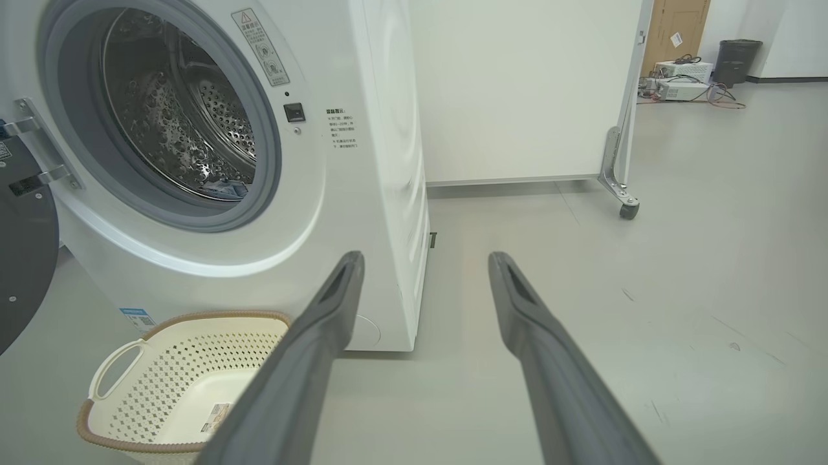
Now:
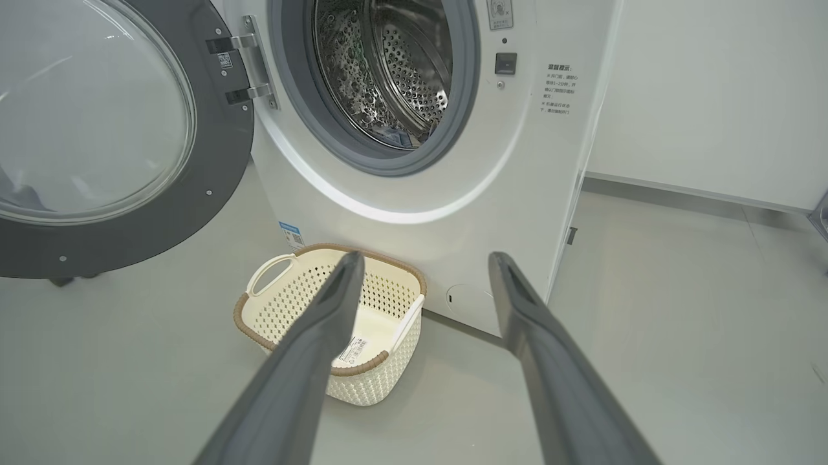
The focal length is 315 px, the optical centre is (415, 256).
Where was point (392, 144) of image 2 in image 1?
[226, 198]
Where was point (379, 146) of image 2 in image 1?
[212, 203]
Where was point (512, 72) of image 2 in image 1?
[303, 119]
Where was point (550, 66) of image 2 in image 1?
[327, 111]
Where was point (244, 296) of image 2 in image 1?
[87, 402]
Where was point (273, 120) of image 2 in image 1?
[81, 201]
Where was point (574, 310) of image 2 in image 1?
[447, 305]
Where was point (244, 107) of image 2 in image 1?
[38, 195]
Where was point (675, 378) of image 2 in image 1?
hidden
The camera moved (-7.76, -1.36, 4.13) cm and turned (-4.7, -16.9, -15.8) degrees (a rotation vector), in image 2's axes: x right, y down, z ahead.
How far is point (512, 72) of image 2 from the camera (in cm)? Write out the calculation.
In image 1: (303, 119)
Lens distortion: small
With the camera's turn undone = (303, 119) rotated by (4.7, 16.9, 15.8) degrees = (441, 81)
Disparity in x = 441 - 512 = -71 px
Pixels from centre = 441 - 415 = 26 px
Depth = (focal length * move right - pixels from centre * move ahead) / disparity = (315 * (-7.76) - 26 * 4.13) / (-71) = (-2444.4 - 107.38) / (-71) = -2551.78 / (-71) = 35.9 cm
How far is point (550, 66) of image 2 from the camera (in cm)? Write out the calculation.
In image 1: (327, 111)
Lens distortion: small
With the camera's turn undone = (327, 111) rotated by (4.7, 16.9, 15.8) degrees = (466, 75)
Disparity in x = 466 - 550 = -84 px
Pixels from centre = 466 - 415 = 51 px
Depth = (focal length * move right - pixels from centre * move ahead) / disparity = (315 * (-7.76) - 51 * 4.13) / (-84) = (-2444.4 - 210.63) / (-84) = -2655.03 / (-84) = 31.6 cm
